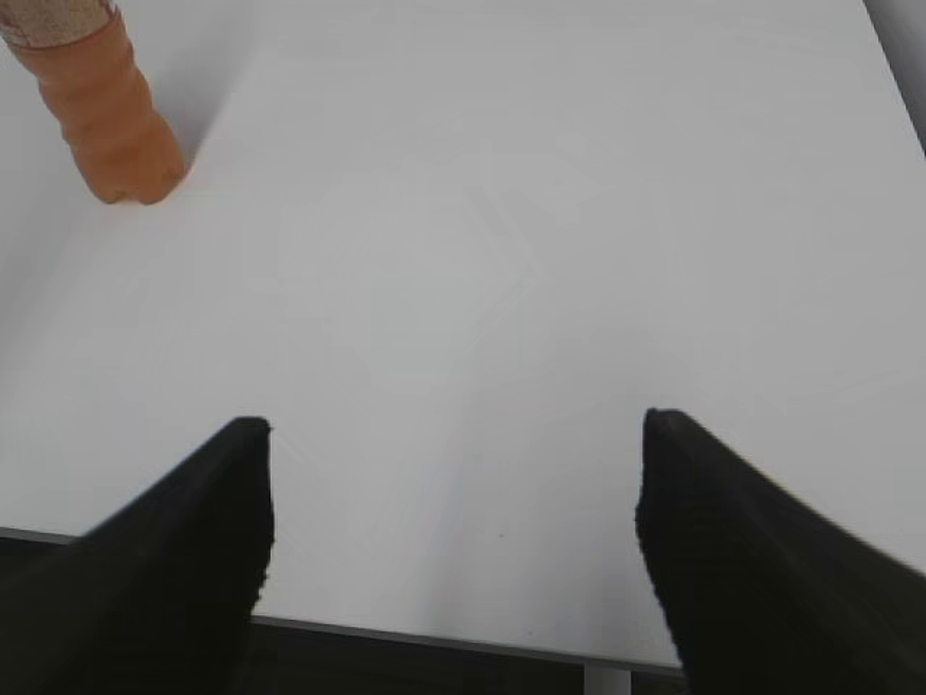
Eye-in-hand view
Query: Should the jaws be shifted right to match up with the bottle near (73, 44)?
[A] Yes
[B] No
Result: B
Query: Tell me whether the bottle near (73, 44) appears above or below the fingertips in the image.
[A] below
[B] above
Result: B
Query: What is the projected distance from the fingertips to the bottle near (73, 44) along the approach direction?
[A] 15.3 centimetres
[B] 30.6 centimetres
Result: B
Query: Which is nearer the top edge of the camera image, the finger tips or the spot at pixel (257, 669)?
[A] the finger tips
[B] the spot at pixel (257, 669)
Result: A
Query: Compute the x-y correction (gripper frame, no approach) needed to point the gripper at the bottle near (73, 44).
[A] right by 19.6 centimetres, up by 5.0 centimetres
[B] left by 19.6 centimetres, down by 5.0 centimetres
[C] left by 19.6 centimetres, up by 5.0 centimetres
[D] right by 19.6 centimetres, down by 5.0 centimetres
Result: C
